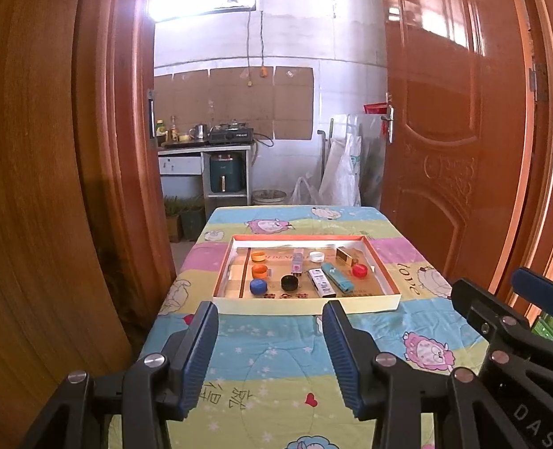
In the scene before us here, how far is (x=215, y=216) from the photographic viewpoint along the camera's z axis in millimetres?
812

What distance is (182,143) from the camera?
1.816 meters

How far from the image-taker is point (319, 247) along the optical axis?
1.985 ft

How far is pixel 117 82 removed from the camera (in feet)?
0.923

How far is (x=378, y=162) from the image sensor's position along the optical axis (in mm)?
1793

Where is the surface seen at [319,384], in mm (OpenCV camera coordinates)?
(53, 190, 283)

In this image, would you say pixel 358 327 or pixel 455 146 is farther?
pixel 455 146

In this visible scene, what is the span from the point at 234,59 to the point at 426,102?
5.884 feet

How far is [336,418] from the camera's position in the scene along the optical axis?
0.777ft

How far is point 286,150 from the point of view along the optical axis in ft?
7.604

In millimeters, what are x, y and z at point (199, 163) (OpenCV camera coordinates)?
(-549, -438, 1856)

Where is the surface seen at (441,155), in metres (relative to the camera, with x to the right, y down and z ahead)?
(0.580, -0.248, 0.809)

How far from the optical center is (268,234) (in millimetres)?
690

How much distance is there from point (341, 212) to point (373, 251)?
13.04 inches

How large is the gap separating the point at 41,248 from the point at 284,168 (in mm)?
2255

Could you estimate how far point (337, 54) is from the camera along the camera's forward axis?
204.1 centimetres

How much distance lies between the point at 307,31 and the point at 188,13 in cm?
110.0

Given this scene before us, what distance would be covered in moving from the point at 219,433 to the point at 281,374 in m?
0.110

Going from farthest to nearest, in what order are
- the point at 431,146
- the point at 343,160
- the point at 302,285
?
the point at 343,160 → the point at 431,146 → the point at 302,285

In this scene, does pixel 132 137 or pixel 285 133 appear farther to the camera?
pixel 285 133

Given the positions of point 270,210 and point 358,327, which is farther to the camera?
point 270,210

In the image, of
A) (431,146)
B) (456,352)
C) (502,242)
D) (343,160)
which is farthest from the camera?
(343,160)

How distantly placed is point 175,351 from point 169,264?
1.408 ft
